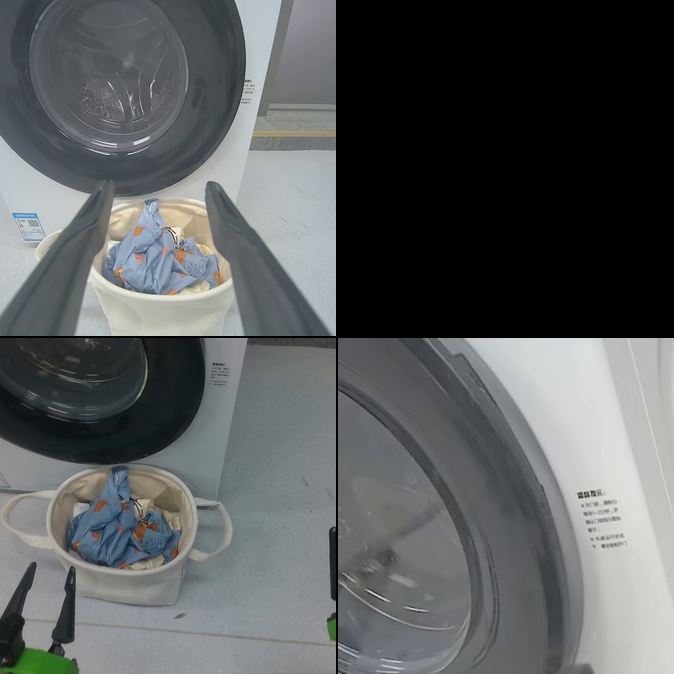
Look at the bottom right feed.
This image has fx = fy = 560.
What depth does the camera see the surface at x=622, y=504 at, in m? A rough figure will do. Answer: 0.43 m.
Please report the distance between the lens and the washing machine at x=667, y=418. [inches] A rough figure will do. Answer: 19 in.
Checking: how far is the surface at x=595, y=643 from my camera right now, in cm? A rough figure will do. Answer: 49 cm.
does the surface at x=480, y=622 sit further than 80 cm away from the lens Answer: No.
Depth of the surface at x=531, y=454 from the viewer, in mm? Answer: 434 mm.
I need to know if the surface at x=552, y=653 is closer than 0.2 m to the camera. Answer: No.
